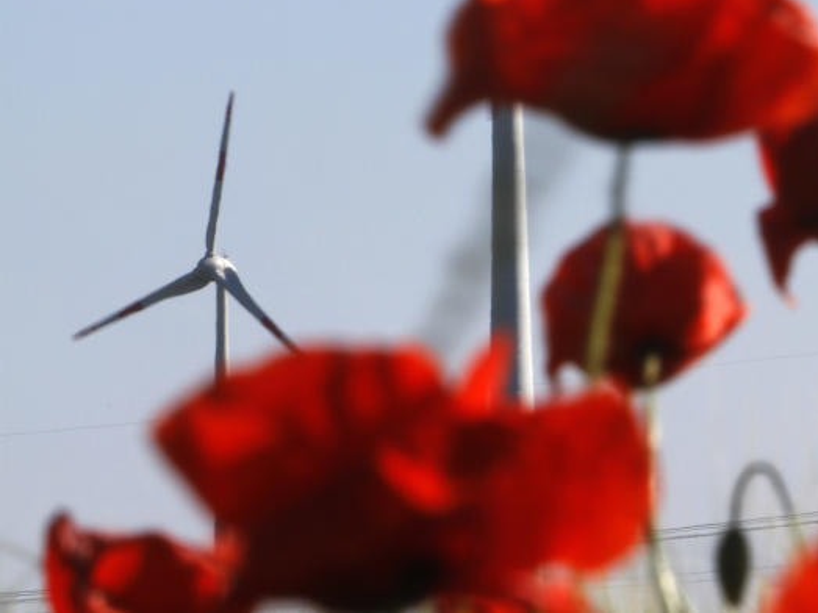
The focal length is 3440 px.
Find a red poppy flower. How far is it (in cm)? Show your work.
Location: (405, 480)
Edge pixels: (161, 448), (649, 494)
Size in the image = √((649 − 161)² + (494 − 448)²) = 490 px
Real size ≈ 6.8 cm
Depth = focal length × real size / size in the image = 3440 × 6.8 / 490 = 47.7 cm
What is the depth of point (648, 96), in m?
0.528
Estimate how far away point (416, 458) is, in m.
0.480
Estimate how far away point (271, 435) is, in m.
0.475
